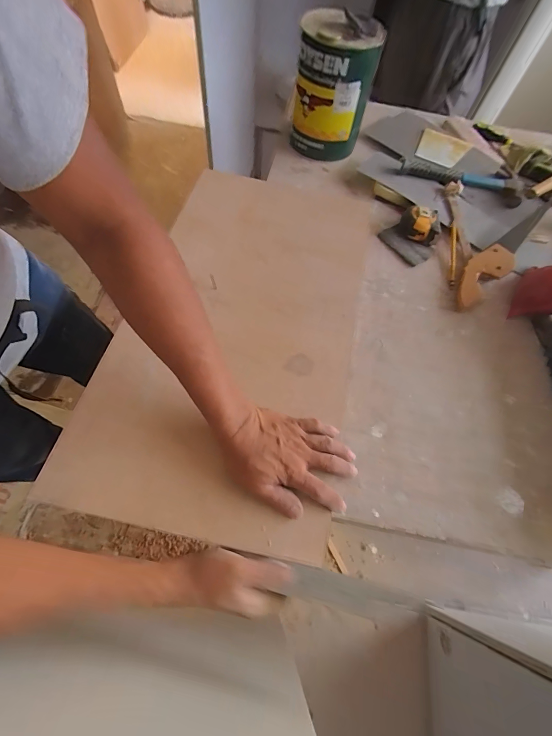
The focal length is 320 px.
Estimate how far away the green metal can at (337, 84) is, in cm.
68.3
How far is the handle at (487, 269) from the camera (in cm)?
59.9
